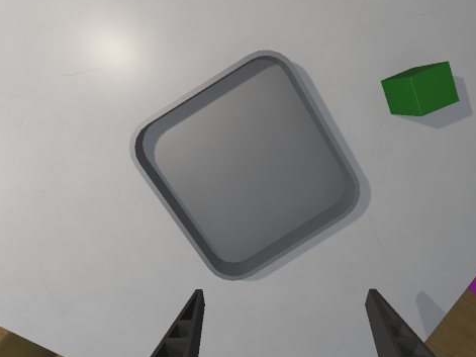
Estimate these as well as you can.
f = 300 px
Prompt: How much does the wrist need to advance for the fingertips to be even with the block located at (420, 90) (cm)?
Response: roughly 26.2 centimeters

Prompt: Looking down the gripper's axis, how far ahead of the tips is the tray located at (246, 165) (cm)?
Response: roughly 26.8 centimeters

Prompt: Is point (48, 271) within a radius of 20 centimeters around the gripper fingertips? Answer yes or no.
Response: no

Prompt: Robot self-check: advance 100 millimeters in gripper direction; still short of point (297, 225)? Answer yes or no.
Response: yes

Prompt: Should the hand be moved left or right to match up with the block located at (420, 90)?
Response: right

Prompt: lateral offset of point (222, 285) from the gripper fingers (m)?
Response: left 0.061 meters

